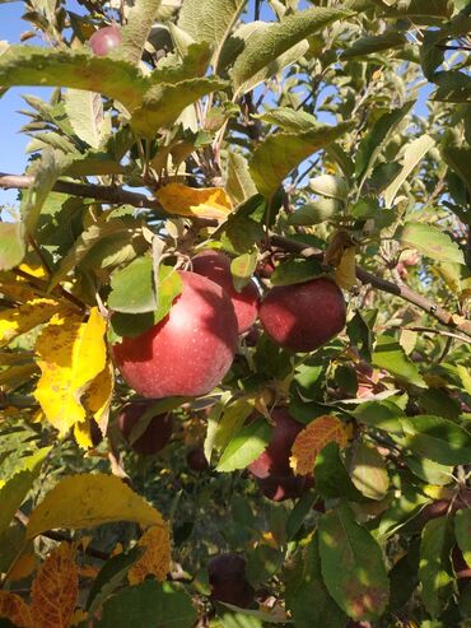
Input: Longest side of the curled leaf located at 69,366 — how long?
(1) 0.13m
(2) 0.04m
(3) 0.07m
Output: 3
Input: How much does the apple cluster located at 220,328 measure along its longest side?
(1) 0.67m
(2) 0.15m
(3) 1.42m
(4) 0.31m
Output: 2
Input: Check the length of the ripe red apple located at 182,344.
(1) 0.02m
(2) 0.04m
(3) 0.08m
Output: 3
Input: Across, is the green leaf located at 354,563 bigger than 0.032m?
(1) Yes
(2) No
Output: 1
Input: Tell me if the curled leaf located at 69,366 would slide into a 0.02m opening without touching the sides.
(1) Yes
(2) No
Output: 2
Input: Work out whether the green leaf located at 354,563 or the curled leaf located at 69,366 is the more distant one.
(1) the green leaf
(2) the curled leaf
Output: 1
